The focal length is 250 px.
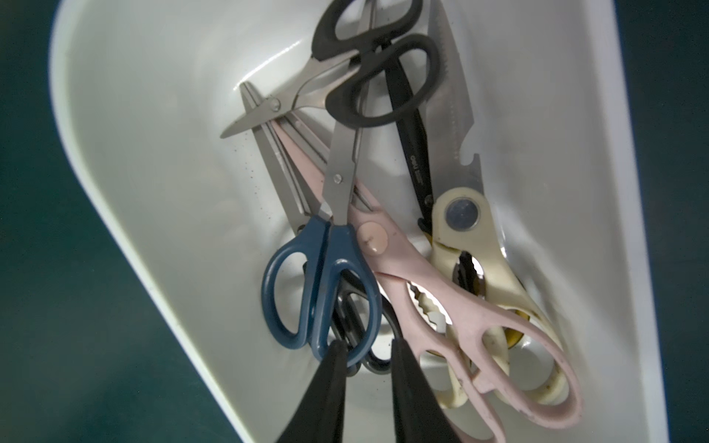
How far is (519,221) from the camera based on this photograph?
0.123 meters

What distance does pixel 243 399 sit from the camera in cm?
11.4

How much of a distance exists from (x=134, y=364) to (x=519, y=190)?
30.4 cm

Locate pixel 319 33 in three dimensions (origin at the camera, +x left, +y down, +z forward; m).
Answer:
(0.018, -0.081, 0.117)

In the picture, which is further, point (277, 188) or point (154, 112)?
point (277, 188)

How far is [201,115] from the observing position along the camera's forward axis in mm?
126

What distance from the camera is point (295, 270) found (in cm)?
15.8

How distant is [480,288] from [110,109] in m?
0.166

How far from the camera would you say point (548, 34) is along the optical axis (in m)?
0.077

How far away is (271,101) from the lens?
5.01 inches

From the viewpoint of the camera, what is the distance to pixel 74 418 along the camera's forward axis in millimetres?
234

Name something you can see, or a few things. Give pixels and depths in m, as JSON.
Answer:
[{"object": "cream shears", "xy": [471, 249], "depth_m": 0.117}, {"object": "storage box", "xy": [133, 154], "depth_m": 0.096}]

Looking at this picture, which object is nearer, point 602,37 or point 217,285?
point 602,37

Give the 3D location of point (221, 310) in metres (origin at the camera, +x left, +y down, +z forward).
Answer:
(0.064, 0.040, 0.117)

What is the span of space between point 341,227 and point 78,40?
0.352 feet

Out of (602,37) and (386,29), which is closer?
(602,37)

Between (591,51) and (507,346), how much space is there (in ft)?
0.379

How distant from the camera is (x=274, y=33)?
0.123 m
